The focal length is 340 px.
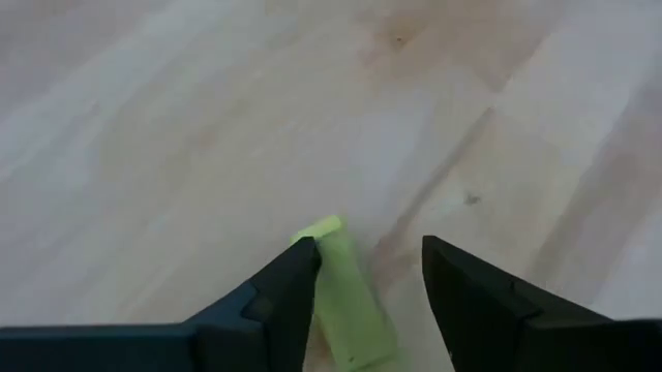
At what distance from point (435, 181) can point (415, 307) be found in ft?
0.133

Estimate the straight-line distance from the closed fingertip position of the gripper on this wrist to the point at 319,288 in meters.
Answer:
0.020

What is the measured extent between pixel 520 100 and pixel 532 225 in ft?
0.150

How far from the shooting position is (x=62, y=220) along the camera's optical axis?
10.5 cm

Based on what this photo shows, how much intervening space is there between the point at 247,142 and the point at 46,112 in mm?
72

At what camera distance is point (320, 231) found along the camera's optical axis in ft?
0.344

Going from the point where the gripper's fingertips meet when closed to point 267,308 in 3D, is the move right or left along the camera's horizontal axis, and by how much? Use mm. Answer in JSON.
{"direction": "left", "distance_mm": 23}

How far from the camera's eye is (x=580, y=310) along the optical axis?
60mm

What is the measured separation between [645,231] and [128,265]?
16.3cm

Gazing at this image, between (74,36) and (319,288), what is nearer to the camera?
(319,288)

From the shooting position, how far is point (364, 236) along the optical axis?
10.5 centimetres

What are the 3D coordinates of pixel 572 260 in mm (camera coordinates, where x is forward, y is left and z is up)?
(104, -75, -22)

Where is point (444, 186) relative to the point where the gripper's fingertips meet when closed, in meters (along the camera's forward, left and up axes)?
(0.001, -0.026, 0.020)

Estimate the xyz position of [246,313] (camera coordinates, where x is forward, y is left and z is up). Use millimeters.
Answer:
(61, 16, -23)

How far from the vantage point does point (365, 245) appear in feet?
0.342

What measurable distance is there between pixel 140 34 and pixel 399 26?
0.099m

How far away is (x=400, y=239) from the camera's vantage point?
4.13 inches

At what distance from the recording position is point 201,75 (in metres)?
0.121

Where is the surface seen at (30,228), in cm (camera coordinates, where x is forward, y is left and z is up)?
(10.4, 9.5, -1.2)

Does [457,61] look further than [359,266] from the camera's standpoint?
Yes

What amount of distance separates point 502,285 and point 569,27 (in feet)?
0.384

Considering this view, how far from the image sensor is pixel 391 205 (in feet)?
0.354

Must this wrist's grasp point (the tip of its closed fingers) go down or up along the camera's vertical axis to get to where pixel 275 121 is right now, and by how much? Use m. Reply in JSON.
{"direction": "up", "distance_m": 0.043}

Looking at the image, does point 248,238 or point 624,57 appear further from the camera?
point 624,57

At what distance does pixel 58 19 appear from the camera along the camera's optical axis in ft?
0.416
